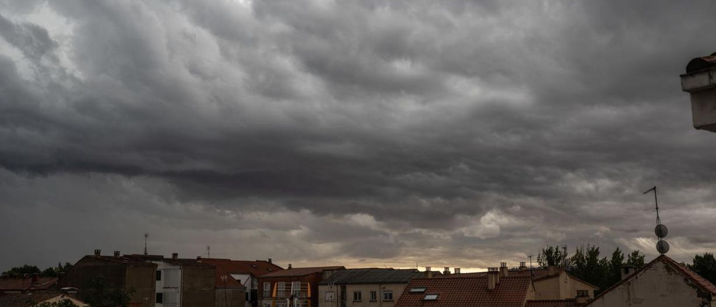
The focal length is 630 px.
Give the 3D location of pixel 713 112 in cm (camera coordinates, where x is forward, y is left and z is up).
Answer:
(746, -416, 47)

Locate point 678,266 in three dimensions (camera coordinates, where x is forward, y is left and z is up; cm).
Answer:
(3601, -1815, -638)

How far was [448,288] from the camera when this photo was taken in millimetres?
56795

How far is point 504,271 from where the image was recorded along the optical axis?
60953mm

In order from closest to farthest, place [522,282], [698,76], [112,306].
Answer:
[698,76], [112,306], [522,282]

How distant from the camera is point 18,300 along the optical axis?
62.2m

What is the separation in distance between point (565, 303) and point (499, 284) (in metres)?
8.94

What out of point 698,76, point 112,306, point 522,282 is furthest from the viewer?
point 522,282

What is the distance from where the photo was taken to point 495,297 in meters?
53.3

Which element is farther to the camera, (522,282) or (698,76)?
(522,282)

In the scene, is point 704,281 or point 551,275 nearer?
point 704,281

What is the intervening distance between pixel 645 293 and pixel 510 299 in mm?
16604

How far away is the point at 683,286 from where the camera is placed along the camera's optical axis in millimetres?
35349

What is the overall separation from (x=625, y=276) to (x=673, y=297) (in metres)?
4.38

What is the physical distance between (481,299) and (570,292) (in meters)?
14.9

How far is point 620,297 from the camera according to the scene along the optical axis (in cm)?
3762

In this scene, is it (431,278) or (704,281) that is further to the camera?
(431,278)

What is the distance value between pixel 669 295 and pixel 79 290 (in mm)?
68737

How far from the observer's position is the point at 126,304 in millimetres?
33434

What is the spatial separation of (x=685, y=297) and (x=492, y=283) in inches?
809

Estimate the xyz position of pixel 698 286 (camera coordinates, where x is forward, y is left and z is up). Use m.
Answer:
(34.79, -18.62, -7.28)

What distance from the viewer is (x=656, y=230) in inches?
1394

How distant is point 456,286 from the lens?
56.8 meters
